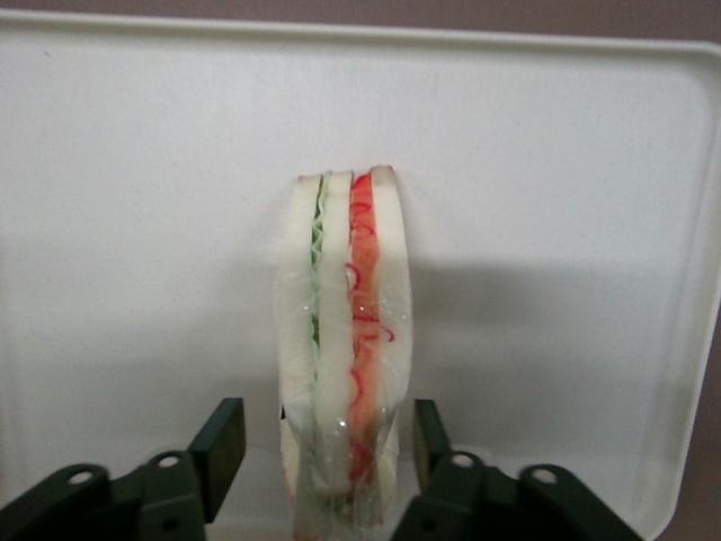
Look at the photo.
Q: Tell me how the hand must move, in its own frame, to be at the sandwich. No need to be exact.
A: 6 millimeters right, then 27 millimeters up, then 13 millimeters back
